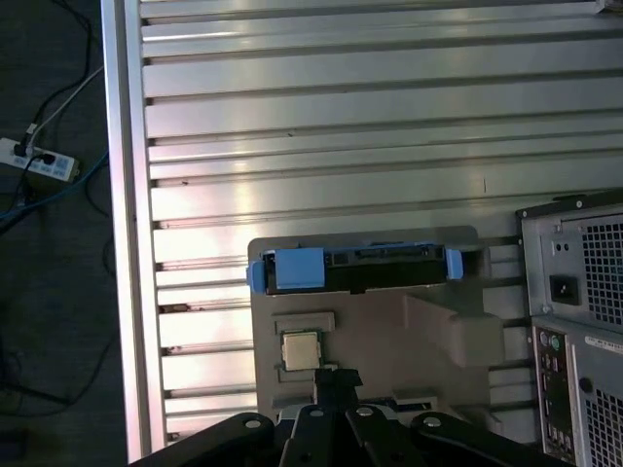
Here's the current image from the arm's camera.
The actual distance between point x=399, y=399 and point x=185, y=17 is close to 0.414 meters.
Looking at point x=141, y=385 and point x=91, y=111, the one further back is point x=91, y=111.
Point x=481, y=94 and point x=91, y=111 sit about 1.219 meters from each other.
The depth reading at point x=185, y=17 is 0.375 meters.
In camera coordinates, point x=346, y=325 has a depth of 0.357 meters.
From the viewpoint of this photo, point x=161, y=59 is 0.374 meters away.
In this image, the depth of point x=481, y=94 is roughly 0.377 meters.
